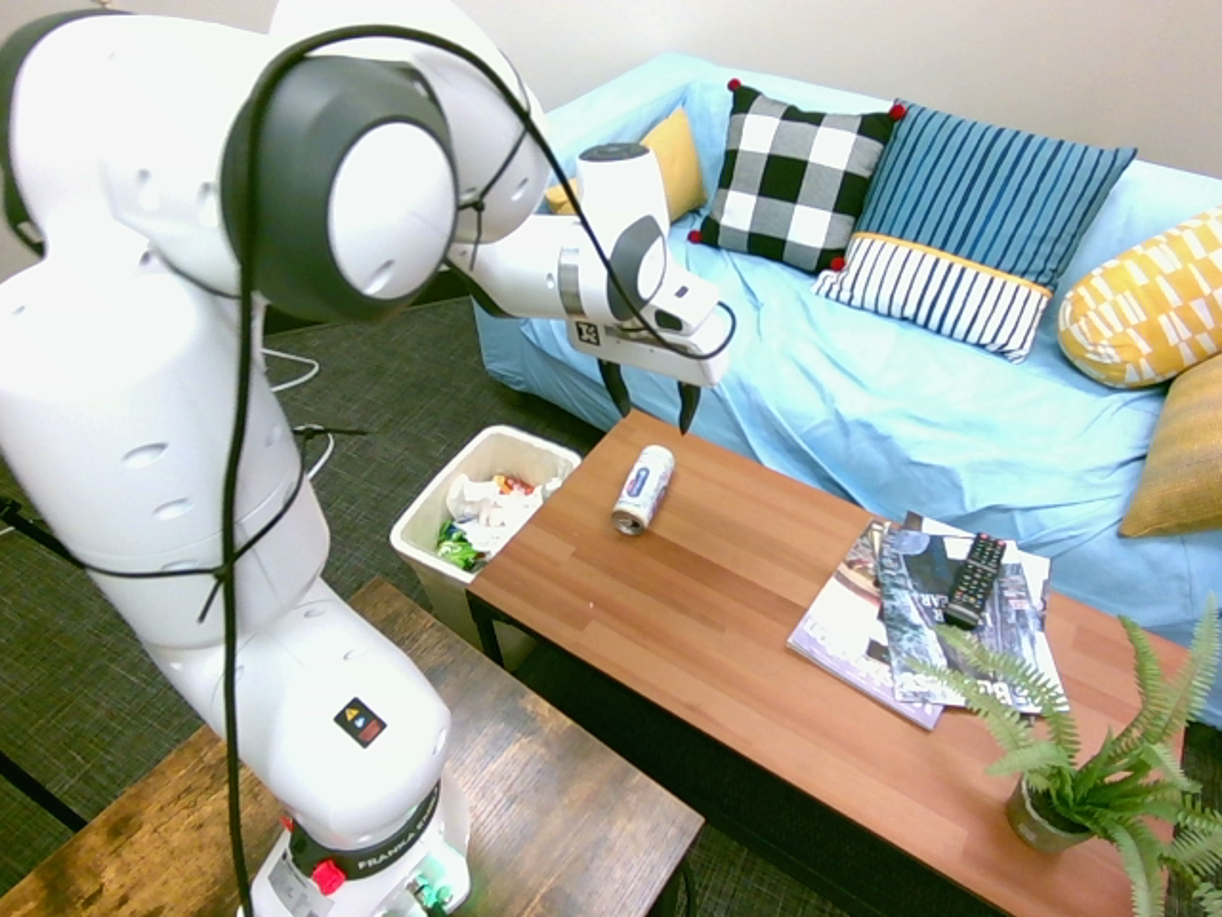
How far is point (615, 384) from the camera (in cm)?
94.9
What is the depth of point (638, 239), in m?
0.684
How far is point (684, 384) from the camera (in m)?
0.878
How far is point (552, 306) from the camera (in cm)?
71.4
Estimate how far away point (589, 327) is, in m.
0.894
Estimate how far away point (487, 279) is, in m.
0.703
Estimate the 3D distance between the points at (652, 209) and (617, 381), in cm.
25.6
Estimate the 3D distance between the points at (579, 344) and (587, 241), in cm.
25.2
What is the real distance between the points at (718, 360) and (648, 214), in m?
0.185
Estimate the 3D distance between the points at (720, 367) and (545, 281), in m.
0.235
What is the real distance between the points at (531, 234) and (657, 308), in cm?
15.8
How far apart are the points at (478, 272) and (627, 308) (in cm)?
13.8
